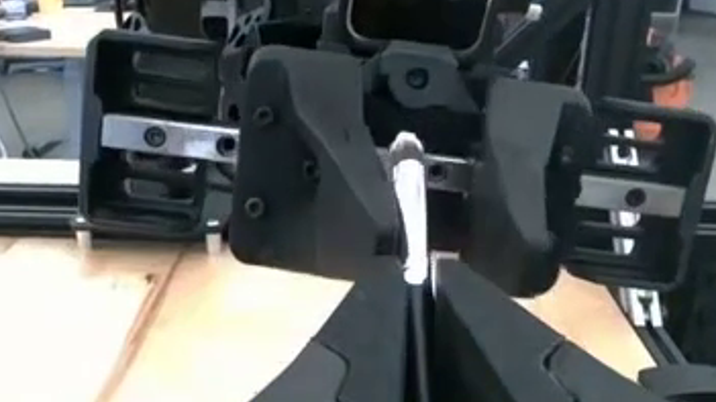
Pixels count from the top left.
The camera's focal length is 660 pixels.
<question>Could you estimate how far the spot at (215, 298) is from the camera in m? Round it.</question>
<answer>0.47 m</answer>
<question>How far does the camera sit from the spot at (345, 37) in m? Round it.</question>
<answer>0.21 m</answer>
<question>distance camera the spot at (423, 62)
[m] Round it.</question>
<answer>0.19 m</answer>
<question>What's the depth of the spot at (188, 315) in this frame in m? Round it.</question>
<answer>0.45 m</answer>
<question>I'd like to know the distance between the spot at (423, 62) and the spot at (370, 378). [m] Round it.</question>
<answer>0.14 m</answer>
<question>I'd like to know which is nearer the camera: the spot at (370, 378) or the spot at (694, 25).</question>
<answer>The spot at (370, 378)</answer>
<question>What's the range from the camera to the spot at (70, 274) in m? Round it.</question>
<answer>0.50 m</answer>
